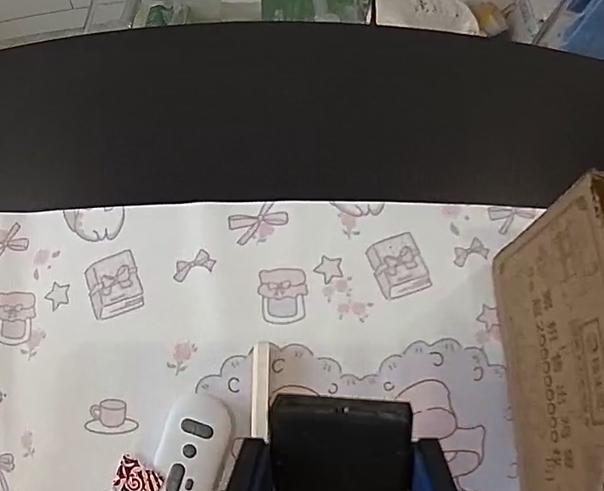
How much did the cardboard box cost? The photo can't show that.
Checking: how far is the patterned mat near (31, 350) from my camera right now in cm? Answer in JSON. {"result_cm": 31.3}
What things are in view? A printed mat, a cardboard box, a white device with dark buttons, a small red and white patterned item, a thin pale strip and a black gripper.
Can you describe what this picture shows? A black gripper is over a white mat printed with pink bows, books and jars, with a white device with dark buttons and a cardboard box nearby.
